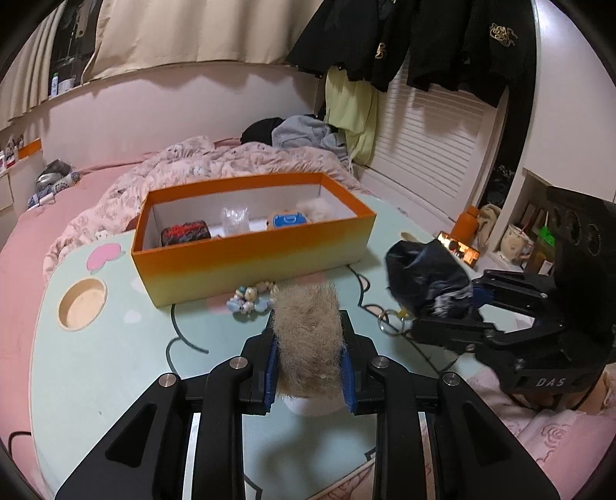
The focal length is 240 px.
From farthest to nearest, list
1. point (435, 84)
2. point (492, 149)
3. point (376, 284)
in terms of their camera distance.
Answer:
point (435, 84)
point (492, 149)
point (376, 284)

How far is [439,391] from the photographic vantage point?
0.061 m

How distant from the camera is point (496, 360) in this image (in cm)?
8.3

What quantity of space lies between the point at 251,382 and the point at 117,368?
0.163 m

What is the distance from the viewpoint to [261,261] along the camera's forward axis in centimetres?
21.3

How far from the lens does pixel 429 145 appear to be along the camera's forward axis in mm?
754

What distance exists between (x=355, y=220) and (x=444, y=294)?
0.131m

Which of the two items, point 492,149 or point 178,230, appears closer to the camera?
point 178,230

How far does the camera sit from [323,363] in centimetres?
8.7

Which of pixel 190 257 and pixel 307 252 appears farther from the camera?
pixel 307 252

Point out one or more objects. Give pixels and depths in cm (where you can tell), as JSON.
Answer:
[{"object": "beige furry pompom", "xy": [304, 315], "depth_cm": 9.6}, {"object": "orange box", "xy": [249, 261], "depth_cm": 20.6}, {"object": "bead bracelet", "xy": [248, 300]}, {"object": "mint table", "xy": [115, 345], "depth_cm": 15.1}, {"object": "lit phone", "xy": [459, 248], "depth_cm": 64.5}]

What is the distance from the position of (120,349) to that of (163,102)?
1388 mm

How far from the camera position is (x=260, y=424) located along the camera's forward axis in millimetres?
133

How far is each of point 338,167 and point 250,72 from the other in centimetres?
81.6

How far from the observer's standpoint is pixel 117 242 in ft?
0.829

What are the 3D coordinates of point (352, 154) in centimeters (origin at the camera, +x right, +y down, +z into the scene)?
(21.9, -49.7, 104.6)

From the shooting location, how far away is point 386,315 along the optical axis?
0.227 metres

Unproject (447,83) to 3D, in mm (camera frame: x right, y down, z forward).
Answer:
(466, -577, 516)
